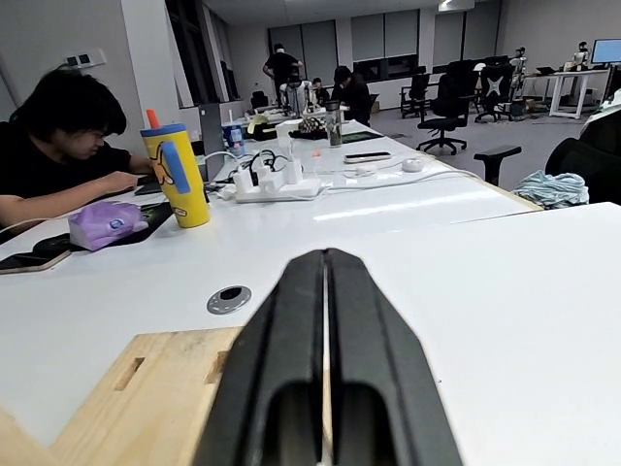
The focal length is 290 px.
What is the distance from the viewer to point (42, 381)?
308 mm

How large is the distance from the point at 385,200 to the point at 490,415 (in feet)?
1.600

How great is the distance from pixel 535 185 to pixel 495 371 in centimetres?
105.7

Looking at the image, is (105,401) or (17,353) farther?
(17,353)

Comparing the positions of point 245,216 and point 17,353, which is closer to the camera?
point 17,353

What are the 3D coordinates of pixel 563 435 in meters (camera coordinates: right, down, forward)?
(0.178, 0.134, 0.207)

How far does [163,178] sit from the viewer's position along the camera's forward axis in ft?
1.971

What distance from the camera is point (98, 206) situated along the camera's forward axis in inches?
24.41

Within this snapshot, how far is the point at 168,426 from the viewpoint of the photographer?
0.223 metres

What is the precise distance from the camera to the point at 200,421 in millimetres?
224

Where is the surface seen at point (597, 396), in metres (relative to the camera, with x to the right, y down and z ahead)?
(0.222, 0.117, 0.227)

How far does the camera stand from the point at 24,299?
462 millimetres

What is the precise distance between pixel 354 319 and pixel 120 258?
2.024 ft

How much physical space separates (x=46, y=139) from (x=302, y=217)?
0.918 meters

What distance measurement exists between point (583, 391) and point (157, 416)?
0.339 metres

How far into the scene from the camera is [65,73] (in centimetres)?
90.2

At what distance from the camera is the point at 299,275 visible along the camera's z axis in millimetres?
79

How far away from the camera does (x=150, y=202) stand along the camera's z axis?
87.8 centimetres

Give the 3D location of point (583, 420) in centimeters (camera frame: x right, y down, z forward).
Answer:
(19.9, 12.8, 21.3)

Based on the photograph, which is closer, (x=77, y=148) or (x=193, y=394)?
(x=193, y=394)

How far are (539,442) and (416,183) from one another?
622mm

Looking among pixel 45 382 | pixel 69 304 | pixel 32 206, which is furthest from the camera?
pixel 32 206

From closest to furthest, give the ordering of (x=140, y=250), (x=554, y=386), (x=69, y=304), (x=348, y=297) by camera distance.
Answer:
(x=348, y=297) < (x=554, y=386) < (x=69, y=304) < (x=140, y=250)
